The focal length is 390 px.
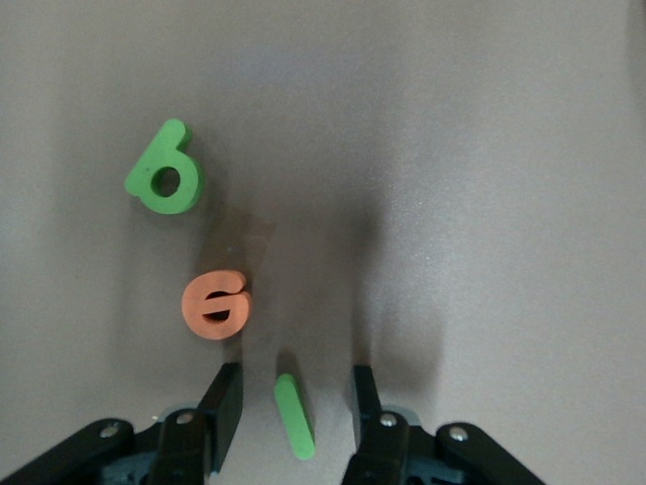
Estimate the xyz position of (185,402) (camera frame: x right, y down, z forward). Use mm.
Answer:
(-57, 64, 157)

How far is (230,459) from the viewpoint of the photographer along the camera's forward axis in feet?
0.520

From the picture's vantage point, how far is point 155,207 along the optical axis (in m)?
0.144

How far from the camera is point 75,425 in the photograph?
15.7cm

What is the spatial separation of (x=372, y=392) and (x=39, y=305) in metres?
0.134

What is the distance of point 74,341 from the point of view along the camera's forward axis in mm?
155

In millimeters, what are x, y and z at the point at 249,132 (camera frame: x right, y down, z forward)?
(-29, -43, 150)

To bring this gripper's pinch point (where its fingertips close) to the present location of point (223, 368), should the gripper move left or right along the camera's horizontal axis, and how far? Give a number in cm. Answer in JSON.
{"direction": "left", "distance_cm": 2.9}

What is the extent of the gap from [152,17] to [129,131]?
0.144 ft

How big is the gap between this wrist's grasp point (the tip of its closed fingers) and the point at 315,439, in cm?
2.1

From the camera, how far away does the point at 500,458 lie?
9.8 centimetres

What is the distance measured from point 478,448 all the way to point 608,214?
0.109m

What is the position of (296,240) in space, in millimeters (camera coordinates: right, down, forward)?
(-11, -1, 153)

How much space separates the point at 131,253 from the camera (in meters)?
0.153

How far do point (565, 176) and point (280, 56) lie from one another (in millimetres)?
120

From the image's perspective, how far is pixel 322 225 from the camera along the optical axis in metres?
0.152

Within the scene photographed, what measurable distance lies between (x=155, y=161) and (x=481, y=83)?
4.97 inches

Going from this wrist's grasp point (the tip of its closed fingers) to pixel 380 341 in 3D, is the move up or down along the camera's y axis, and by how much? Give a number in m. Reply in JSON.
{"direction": "up", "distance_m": 0.021}

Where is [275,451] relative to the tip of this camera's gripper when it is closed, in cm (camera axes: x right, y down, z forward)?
(-1.0, 2.5, -0.5)

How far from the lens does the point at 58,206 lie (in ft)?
0.497

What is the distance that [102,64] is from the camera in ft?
0.485

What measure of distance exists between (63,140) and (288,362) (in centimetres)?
12.3
